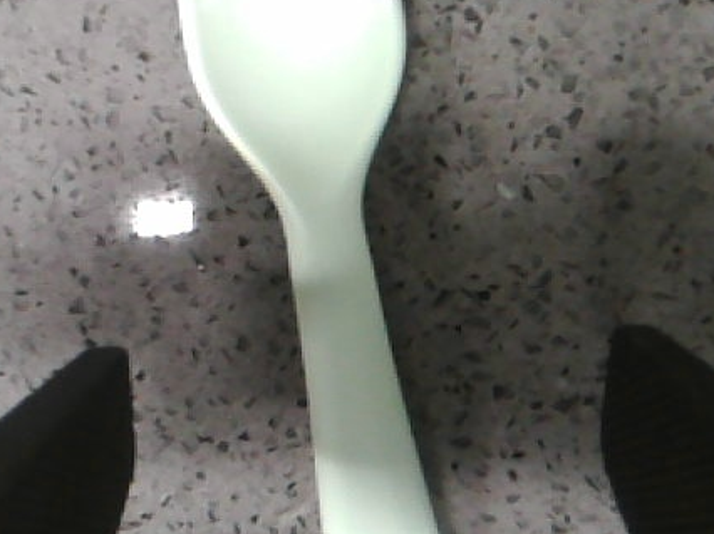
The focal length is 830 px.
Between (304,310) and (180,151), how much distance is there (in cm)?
3.3

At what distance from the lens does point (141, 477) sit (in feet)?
0.49

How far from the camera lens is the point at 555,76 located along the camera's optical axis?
0.13 meters

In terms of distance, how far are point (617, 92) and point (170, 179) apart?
0.238 ft

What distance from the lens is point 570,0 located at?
12.3 centimetres

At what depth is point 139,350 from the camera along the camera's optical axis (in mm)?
144

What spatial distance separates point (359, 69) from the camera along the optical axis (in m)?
0.12

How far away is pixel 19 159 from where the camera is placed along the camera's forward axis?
0.14 metres

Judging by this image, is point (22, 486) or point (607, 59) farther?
point (607, 59)

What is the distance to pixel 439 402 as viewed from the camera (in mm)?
142

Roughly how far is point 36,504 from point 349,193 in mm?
59

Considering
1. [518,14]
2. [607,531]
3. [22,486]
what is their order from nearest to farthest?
[22,486] < [518,14] < [607,531]

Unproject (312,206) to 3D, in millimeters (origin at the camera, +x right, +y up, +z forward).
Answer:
(-7, 9, 124)

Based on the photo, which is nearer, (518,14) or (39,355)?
(518,14)

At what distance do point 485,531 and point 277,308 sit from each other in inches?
2.05

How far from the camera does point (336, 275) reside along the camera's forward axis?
0.413ft

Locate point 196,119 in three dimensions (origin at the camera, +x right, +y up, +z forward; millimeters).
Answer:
(-26, 24, 132)

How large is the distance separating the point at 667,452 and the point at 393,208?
5.5cm

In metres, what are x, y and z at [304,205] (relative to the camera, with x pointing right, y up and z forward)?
(-0.008, 0.009, 0.124)

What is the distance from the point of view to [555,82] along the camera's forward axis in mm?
127

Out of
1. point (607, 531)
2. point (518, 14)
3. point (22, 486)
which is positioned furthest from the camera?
point (607, 531)

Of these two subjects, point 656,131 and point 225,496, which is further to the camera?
point 225,496
